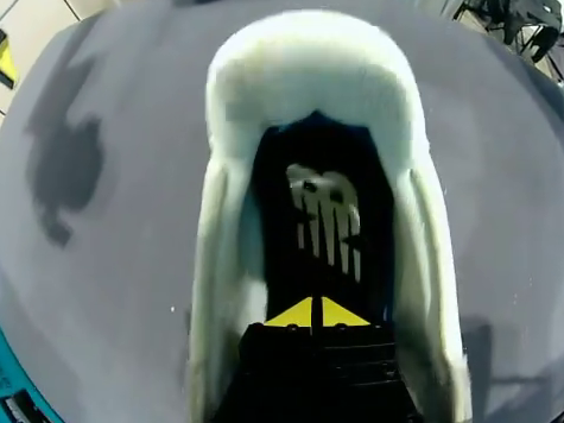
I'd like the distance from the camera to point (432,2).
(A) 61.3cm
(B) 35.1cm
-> B
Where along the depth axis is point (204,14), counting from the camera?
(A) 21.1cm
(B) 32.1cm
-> A
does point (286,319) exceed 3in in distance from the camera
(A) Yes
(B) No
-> A
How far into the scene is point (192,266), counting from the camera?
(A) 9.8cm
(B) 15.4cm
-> B
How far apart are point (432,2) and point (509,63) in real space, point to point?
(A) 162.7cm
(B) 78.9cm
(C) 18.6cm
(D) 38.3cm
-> D
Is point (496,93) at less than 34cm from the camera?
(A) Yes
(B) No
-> A
